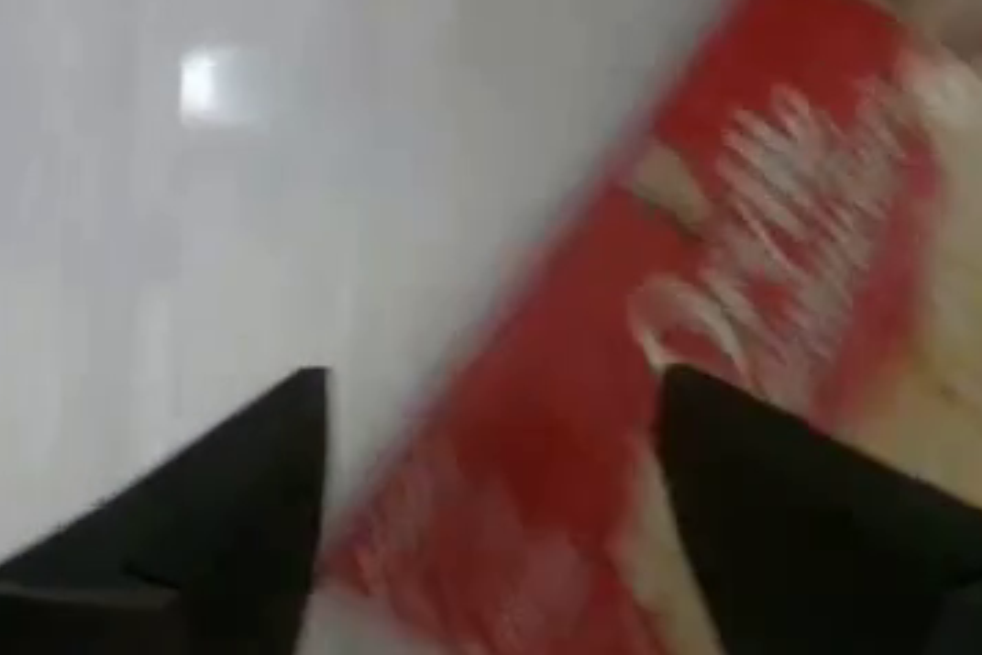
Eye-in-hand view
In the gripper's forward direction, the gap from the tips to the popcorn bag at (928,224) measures 45 millimeters.
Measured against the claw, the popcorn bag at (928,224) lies right.
